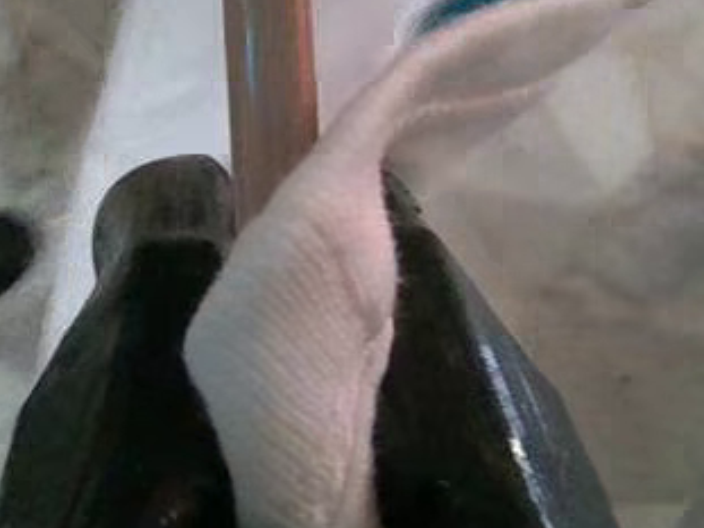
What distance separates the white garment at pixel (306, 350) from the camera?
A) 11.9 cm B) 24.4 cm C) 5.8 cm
C
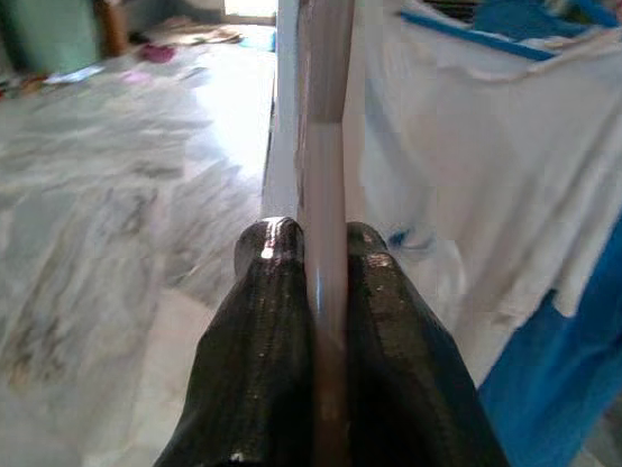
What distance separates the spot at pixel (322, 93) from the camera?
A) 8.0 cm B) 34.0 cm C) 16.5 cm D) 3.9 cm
A
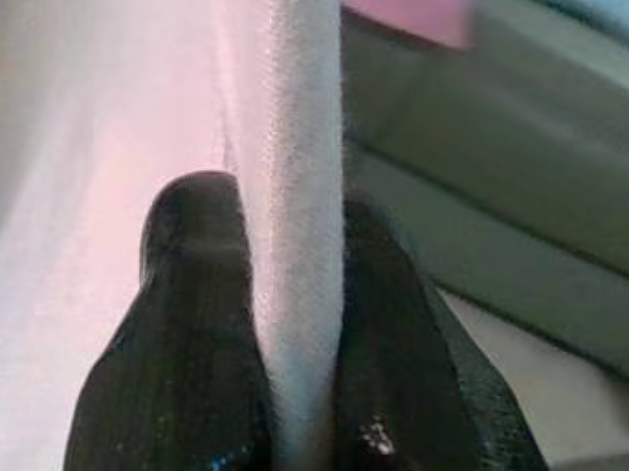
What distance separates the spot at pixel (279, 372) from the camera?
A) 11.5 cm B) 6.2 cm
B
